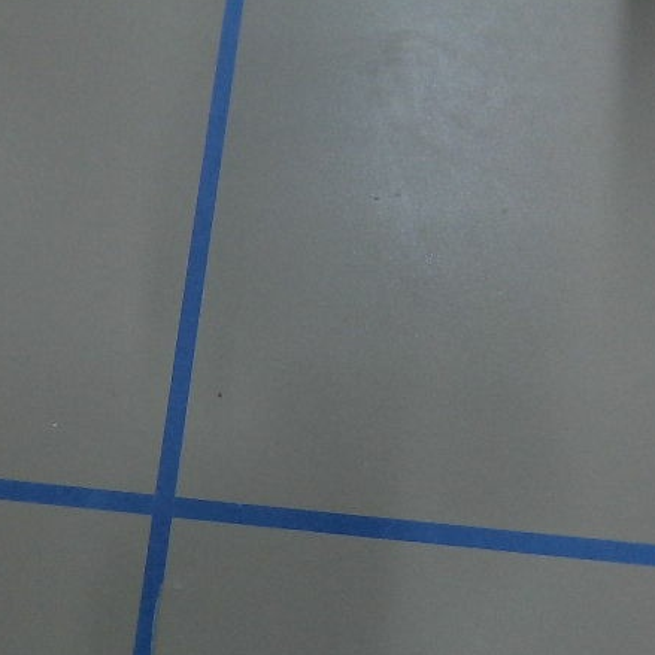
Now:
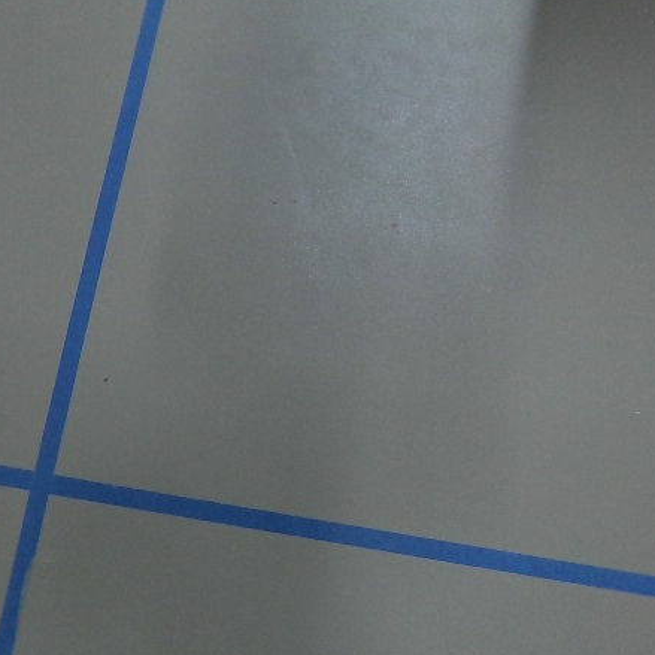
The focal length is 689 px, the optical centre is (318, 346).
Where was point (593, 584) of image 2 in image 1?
[653, 571]
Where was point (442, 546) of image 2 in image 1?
[495, 537]
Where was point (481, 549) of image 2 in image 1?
[535, 539]
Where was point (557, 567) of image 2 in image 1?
[615, 555]
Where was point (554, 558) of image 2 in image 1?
[612, 546]
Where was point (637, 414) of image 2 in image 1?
out of view
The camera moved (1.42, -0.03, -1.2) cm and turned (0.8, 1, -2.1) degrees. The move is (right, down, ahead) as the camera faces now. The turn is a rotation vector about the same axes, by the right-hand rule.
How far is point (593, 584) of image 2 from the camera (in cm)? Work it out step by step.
In image 1: (653, 571)
Lens distortion: small
Without the rotation = (653, 571) rotated by (-0.8, -1, 2.1) degrees = (631, 592)
Disparity in x = 631 - 593 = 38 px
Pixels from centre = 631 - 318 = 313 px
Depth = (focal length * move right - pixels from centre * move ahead) / disparity = (689 * 1.42 - 313 * (-1.2)) / 38 = (978.38 - (-375.6)) / 38 = 1353.98 / 38 = 35.6 cm
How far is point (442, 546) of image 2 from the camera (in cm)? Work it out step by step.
In image 1: (495, 537)
Lens distortion: small
Without the rotation = (495, 537) rotated by (-0.8, -1, 2.1) degrees = (476, 553)
Disparity in x = 476 - 442 = 34 px
Pixels from centre = 476 - 318 = 158 px
Depth = (focal length * move right - pixels from centre * move ahead) / disparity = (689 * 1.42 - 158 * (-1.2)) / 34 = (978.38 - (-189.6)) / 34 = 1167.98 / 34 = 34.4 cm
